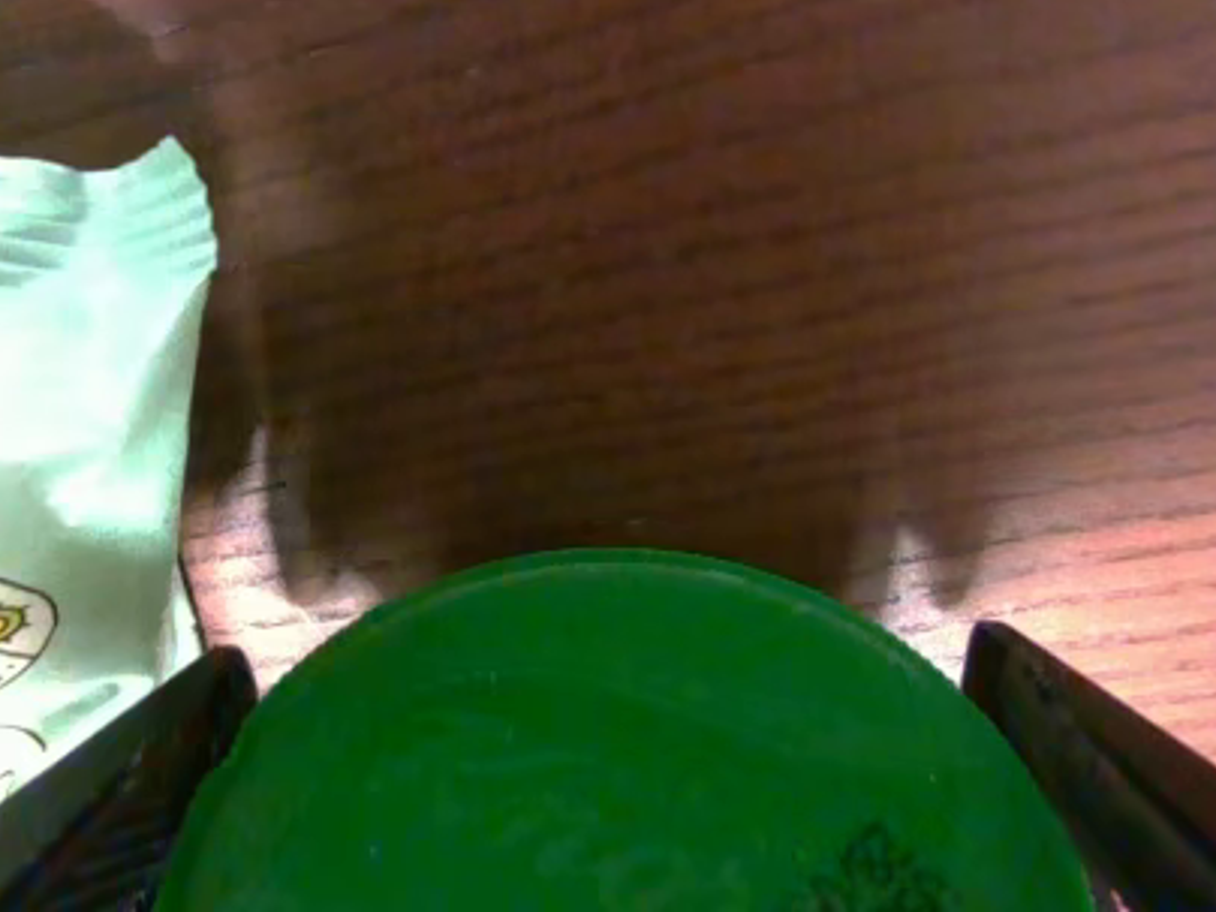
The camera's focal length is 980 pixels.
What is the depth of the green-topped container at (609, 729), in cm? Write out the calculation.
Physical span ≈ 5.6 cm
Opposite edges: (242, 731), (994, 731)
Span in pixels = 994 - 242 = 752 px
Distance = focal length * physical span / span in pixels = 980 * 5.6 / 752 = 7.3 cm
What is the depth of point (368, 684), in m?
0.073
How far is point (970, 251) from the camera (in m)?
0.083
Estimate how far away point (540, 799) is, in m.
0.066
